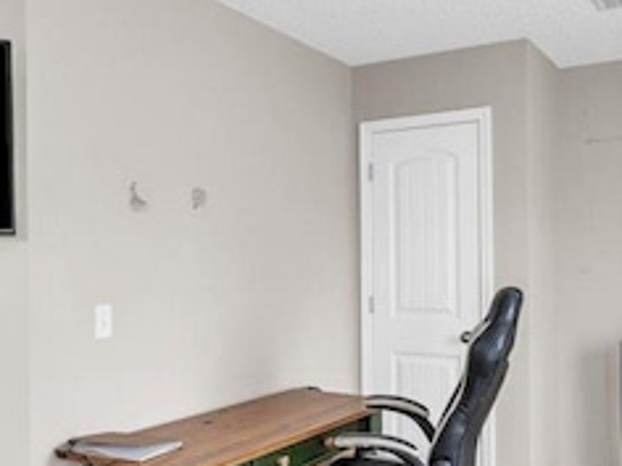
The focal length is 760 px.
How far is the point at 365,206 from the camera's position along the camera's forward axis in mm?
4328

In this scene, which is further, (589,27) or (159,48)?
(589,27)

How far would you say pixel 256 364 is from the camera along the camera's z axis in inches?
139

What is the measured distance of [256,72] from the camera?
11.9ft

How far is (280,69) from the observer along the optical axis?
12.4 feet

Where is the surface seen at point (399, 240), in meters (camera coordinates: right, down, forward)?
(0.48, 0.05, 4.24)

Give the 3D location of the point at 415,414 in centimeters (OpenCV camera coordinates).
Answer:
(43, 76, 316)

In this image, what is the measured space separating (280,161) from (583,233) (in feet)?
6.19

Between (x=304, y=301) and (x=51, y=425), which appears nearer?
(x=51, y=425)

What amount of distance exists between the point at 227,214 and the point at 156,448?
1245 millimetres

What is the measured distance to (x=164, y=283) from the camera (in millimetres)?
2993

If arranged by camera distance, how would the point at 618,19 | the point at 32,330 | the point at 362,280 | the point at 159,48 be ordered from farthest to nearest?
the point at 362,280, the point at 618,19, the point at 159,48, the point at 32,330

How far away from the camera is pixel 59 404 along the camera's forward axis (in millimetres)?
2480

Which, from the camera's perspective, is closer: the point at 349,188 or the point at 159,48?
the point at 159,48

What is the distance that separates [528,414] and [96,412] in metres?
2.25

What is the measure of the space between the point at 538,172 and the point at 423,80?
79cm

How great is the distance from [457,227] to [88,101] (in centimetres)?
215

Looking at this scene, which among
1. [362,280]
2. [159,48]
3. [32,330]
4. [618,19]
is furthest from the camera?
[362,280]

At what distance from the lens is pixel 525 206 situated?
3.92m

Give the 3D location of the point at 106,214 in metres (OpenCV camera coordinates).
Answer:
(-0.73, -0.06, 2.71)

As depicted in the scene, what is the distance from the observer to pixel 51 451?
2.43 metres

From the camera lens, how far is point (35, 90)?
7.98 ft

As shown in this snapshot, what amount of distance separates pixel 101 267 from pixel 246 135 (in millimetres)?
1108
